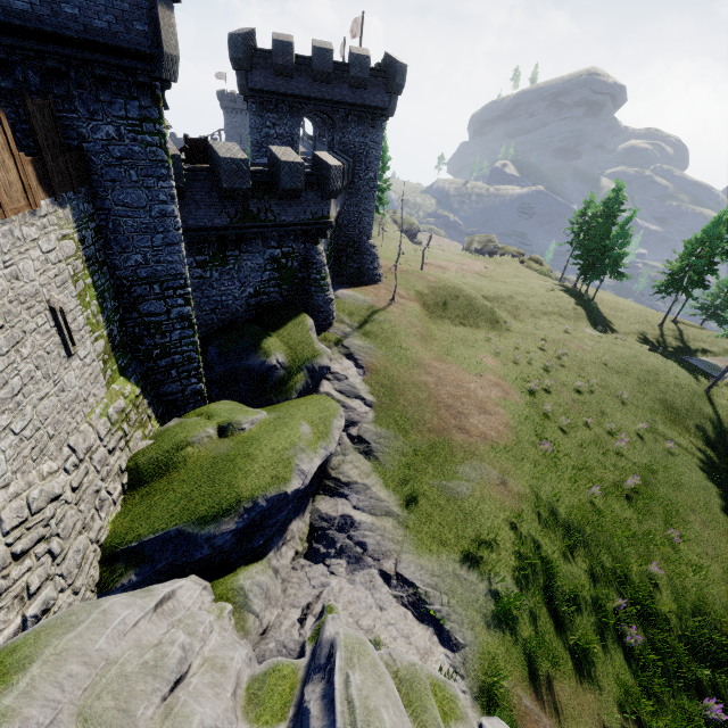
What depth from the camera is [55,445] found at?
9062 millimetres

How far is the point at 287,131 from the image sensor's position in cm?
2659

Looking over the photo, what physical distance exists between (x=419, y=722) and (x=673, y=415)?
30790 millimetres

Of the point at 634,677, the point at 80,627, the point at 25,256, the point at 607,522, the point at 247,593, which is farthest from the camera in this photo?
the point at 607,522

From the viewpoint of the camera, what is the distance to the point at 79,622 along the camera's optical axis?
5.48 meters

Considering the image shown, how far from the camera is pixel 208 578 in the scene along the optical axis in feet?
34.9

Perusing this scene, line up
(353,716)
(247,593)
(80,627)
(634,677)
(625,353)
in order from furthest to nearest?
(625,353)
(634,677)
(247,593)
(80,627)
(353,716)

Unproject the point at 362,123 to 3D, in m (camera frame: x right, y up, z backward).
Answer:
(-0.13, 17.94, -27.14)

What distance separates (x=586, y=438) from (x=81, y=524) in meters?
24.0

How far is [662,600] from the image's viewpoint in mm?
15156

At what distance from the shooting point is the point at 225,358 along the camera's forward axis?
64.3ft

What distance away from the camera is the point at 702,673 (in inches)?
536

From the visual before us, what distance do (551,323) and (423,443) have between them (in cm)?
2448

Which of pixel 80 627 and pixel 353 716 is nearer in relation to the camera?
pixel 353 716

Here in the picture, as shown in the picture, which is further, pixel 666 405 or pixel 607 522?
pixel 666 405

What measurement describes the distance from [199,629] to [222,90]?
328ft

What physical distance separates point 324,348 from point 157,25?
47.1ft

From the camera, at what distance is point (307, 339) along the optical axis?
2095cm

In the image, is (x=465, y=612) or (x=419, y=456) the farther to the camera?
(x=419, y=456)

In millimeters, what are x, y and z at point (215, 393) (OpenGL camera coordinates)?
(-8105, -1584, -19875)

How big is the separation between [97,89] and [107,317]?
6.32 meters

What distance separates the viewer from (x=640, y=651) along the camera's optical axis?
13086mm

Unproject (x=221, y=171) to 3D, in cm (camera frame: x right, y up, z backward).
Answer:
(-643, 869, -1641)
